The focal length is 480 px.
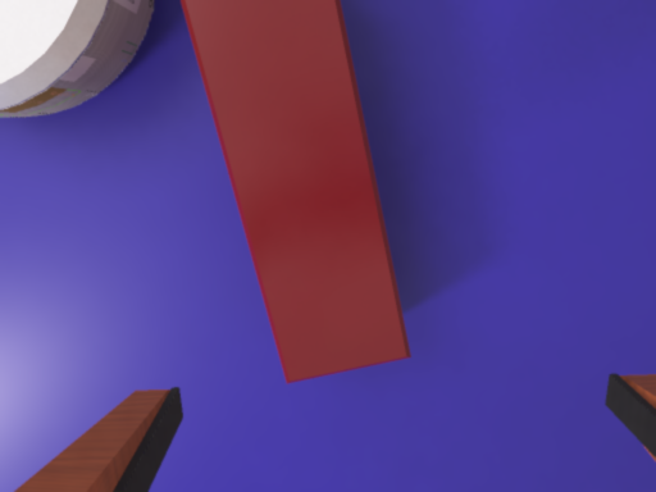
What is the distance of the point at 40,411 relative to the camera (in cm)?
16.7

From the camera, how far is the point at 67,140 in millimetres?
144

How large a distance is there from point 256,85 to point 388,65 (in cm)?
4.6

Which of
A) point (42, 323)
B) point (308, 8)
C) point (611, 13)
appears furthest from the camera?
point (42, 323)

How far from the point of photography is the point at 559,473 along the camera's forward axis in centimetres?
17.7

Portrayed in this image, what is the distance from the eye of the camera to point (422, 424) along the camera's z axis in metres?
0.171

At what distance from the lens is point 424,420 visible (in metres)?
0.171

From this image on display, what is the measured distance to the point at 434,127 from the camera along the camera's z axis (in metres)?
0.145

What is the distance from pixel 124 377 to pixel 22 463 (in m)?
0.053

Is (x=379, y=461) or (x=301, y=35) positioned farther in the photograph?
(x=379, y=461)

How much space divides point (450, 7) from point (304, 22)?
0.051 metres

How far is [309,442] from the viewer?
0.172m

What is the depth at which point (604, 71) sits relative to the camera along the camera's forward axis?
142mm

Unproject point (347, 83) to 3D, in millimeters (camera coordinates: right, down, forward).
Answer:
(5, -38, 114)

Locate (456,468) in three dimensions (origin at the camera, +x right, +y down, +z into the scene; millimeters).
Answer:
(47, 82, 176)

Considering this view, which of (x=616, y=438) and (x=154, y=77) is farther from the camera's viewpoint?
(x=616, y=438)

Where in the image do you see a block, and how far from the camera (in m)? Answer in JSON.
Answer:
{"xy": [301, 178], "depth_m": 0.119}

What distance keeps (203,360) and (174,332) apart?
0.54 inches
